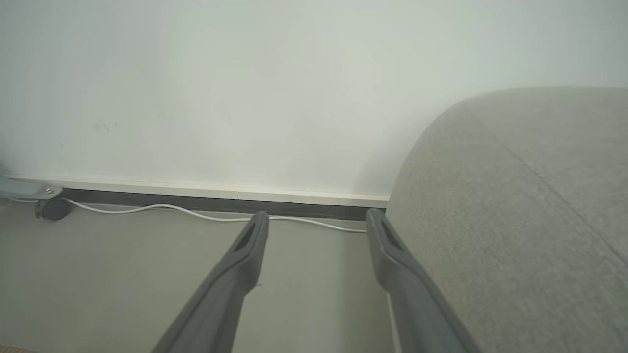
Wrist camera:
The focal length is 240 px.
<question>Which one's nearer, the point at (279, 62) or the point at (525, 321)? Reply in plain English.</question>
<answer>the point at (525, 321)</answer>
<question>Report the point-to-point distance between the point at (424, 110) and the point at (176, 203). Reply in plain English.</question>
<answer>It comes to 22.5 inches.</answer>
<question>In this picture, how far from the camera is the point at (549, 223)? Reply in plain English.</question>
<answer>Somewhere near 4.6 inches.</answer>
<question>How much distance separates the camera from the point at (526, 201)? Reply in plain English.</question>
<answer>5.2 inches, roughly.</answer>
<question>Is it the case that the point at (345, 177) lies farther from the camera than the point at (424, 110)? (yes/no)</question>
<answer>yes</answer>
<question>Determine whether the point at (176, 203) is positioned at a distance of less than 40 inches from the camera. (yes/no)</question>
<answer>yes</answer>
